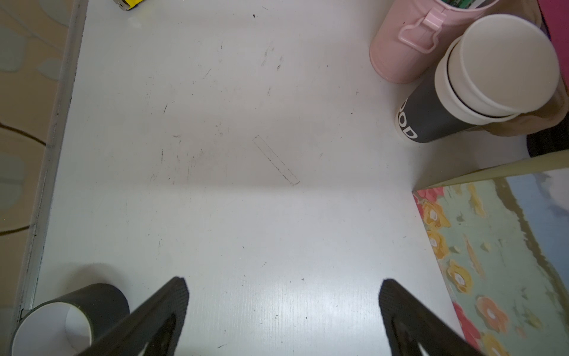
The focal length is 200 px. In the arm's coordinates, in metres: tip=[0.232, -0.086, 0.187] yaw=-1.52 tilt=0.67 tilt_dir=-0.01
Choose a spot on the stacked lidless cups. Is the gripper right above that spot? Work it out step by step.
Stacked lidless cups: pixel (480, 79)
Where the gripper would land: (277, 244)
Gap right in the picture ≈ 0.179 m
Gap up in the picture ≈ 0.145 m
Picture right, in the arm's axes = (cos(yaw), sin(yaw)) = (cos(-1.52), sin(-1.52)) = (0.051, -0.999)
Picture up, in the arm's axes = (-sin(yaw), cos(yaw)) = (0.999, 0.051)
Move = gap right × picture right + gap up × picture up = 0.179 × (0.051, -0.999) + 0.145 × (0.999, 0.051) = (0.154, -0.171) m
Goal = tip + move = (0.232, -0.086) + (0.154, -0.171) = (0.386, -0.257) m
Distance to move = √(0.154² + (-0.171)²) = 0.230 m
Lined up (within 0.02 m)? 0.230 ≥ 0.02, so no
